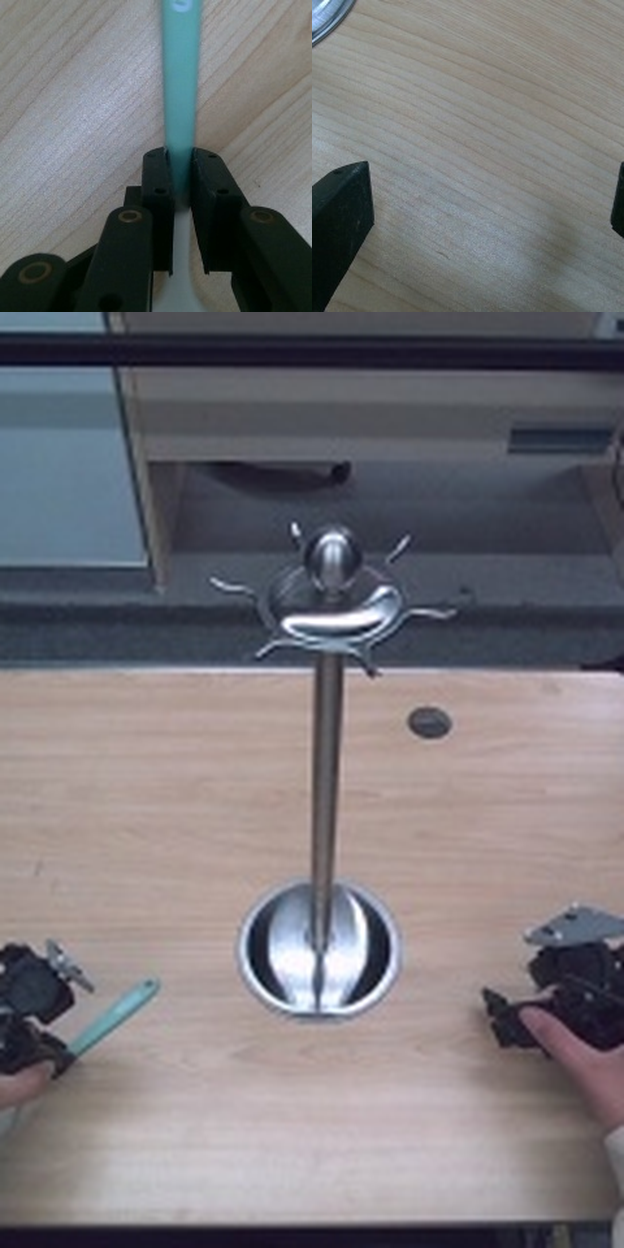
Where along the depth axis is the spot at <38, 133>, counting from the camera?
approximately 11.1 centimetres
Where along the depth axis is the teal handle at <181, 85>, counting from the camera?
approximately 9.1 centimetres
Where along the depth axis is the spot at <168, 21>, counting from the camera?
approximately 8.6 centimetres
